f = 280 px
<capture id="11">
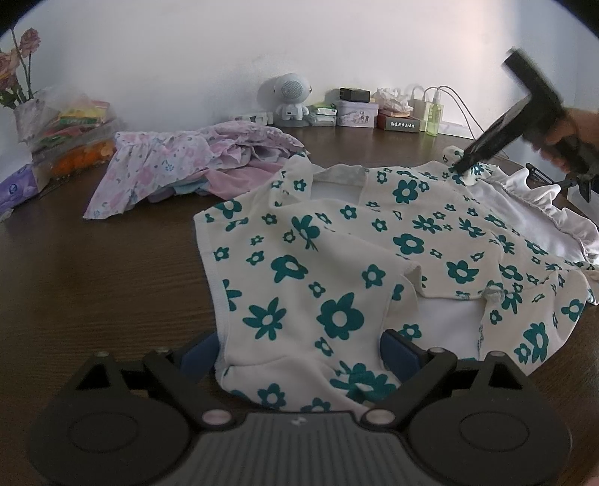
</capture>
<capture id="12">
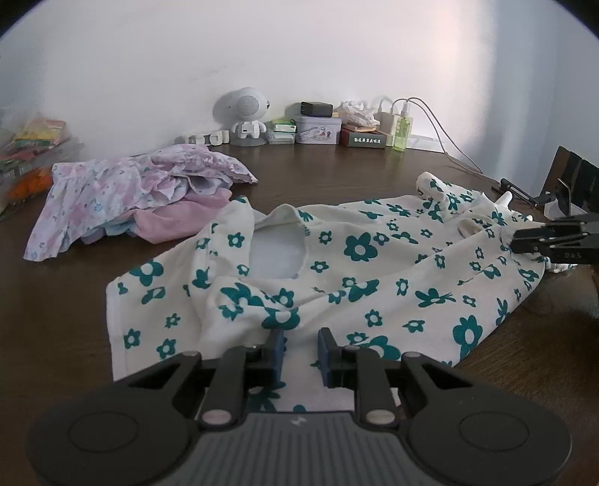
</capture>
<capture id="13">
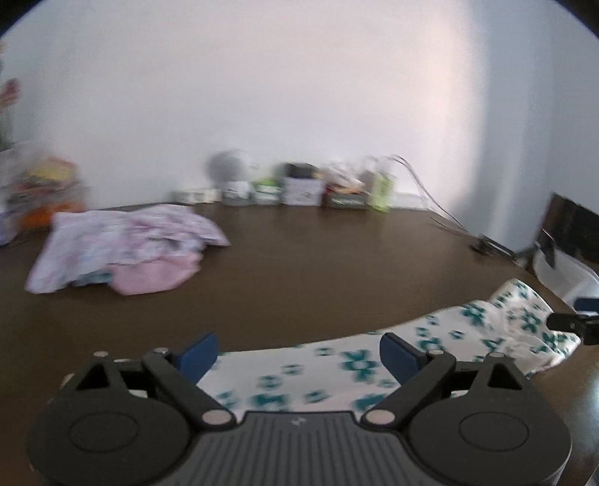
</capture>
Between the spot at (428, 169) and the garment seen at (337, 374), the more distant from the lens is the spot at (428, 169).
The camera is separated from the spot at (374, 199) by 67.6 cm.
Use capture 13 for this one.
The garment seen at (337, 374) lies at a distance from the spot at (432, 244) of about 40.4 cm.
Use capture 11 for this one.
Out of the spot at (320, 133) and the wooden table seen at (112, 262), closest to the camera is the wooden table seen at (112, 262).
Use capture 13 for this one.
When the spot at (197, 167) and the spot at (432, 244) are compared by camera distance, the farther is the spot at (197, 167).
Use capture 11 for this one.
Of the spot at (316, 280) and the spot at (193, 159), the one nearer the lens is the spot at (316, 280).
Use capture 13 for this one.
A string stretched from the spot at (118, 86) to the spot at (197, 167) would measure 32.9 cm.
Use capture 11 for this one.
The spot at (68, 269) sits 21.4 cm from the camera.
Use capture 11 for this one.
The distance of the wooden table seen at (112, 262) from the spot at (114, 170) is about 14.8 cm.
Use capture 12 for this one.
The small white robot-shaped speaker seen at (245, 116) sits 52.2 cm from the camera.
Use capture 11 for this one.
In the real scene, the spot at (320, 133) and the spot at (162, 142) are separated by 35.4 cm, point to point.
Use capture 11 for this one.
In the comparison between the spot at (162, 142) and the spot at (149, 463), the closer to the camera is the spot at (149, 463).
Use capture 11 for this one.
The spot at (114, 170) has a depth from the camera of 28.5 cm.
